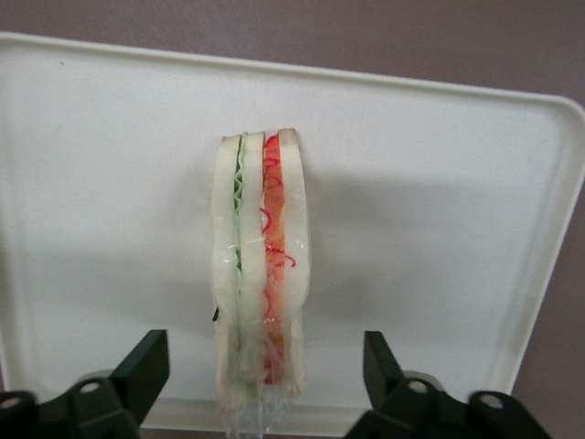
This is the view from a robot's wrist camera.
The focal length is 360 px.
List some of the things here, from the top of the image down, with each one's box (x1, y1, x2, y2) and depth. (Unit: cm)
- white tray: [0, 34, 585, 435], 24.2 cm
- wrapped sandwich: [212, 129, 310, 413], 15.9 cm

